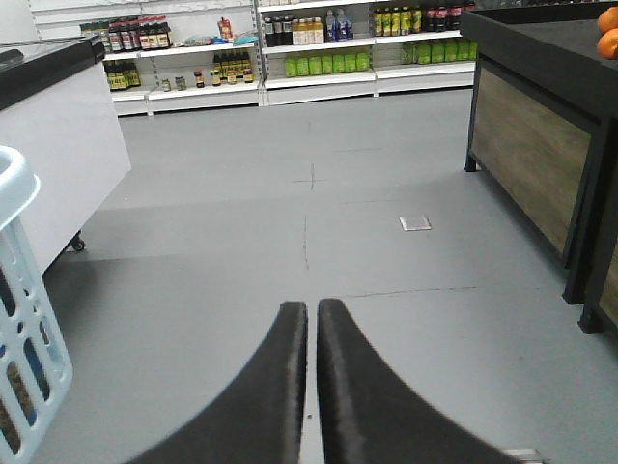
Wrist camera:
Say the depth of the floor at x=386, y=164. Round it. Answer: 104in
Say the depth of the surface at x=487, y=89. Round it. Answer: 83in
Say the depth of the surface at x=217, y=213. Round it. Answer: 90in
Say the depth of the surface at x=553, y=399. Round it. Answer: 47in
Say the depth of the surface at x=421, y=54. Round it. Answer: 157in
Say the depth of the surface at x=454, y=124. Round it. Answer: 124in
